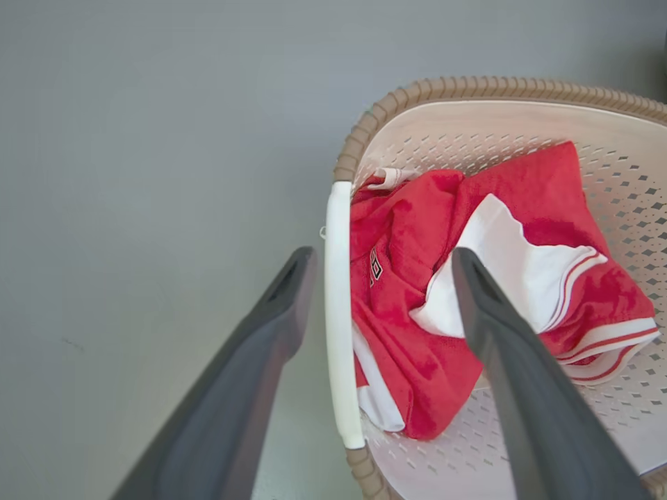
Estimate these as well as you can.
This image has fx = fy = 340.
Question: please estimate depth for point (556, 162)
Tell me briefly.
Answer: Approximately 207 mm.

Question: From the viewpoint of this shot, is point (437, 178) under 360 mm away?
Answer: Yes

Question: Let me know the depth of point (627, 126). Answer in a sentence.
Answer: I'd estimate 191 mm.

